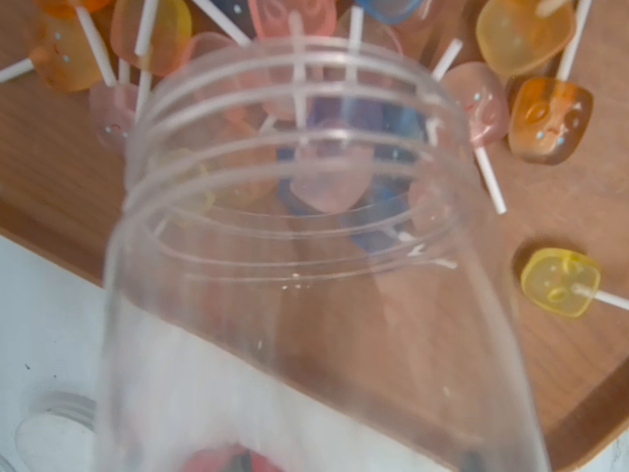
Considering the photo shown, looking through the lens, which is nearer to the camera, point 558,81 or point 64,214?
point 558,81

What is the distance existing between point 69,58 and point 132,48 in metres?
0.024

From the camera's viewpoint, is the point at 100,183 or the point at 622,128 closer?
the point at 622,128

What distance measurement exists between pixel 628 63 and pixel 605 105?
11mm

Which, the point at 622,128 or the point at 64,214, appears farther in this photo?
the point at 64,214

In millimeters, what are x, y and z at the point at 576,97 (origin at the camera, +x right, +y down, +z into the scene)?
(72, -35, 101)

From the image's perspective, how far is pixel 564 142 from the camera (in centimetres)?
10.5

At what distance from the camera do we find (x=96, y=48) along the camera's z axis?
12.7 cm

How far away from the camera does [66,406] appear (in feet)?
0.673

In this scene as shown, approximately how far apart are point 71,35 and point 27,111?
0.035 metres

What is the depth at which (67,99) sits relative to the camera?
14.2 cm

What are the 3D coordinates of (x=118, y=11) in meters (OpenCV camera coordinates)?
(-0.054, -0.059, 0.120)

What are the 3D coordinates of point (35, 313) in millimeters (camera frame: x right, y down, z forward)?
(-122, 33, 189)

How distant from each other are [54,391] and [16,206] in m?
0.095

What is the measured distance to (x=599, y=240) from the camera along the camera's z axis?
11.8 centimetres

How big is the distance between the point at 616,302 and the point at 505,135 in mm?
61

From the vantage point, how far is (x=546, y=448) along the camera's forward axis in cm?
14.7

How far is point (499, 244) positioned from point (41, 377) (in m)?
0.217

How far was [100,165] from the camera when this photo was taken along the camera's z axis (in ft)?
0.484

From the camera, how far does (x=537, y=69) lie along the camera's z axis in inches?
4.17

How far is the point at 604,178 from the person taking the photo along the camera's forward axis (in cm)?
11.1
